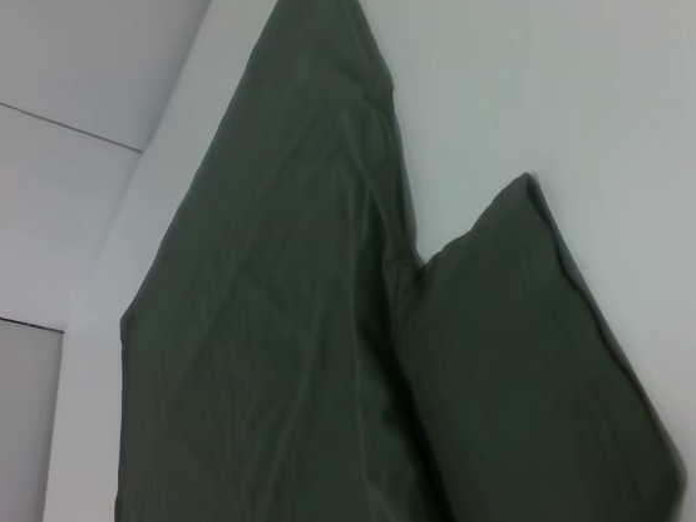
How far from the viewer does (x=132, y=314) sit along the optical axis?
912 millimetres

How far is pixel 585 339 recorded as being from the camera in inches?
10.48

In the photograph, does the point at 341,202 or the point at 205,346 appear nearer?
the point at 341,202

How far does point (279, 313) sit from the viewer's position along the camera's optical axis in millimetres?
513

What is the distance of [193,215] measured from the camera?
0.783m

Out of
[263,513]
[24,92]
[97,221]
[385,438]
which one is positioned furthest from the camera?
[97,221]

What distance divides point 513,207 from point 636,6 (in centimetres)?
8.8

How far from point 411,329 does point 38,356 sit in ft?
3.525

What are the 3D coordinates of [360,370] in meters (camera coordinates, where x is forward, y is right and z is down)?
(0.376, 0.006, 0.054)

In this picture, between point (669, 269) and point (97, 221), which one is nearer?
point (669, 269)

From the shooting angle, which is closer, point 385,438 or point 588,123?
point 588,123

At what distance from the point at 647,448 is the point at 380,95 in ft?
0.940

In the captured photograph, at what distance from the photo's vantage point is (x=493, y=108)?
356 millimetres

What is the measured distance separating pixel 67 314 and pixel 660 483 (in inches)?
48.23

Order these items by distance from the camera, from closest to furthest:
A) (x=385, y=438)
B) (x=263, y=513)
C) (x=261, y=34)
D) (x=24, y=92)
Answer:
(x=385, y=438) → (x=263, y=513) → (x=261, y=34) → (x=24, y=92)

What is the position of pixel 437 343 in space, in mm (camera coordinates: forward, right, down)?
(340, 40, 37)

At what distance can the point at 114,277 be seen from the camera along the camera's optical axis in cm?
107.4

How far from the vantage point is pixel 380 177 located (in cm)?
42.1

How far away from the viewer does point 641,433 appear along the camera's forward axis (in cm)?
23.7

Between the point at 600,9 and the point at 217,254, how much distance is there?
0.437 meters

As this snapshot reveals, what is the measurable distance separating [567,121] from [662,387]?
4.68 inches

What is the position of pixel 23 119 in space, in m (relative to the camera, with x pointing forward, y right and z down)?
(1.067, -0.454, -0.197)

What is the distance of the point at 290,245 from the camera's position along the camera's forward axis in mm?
529
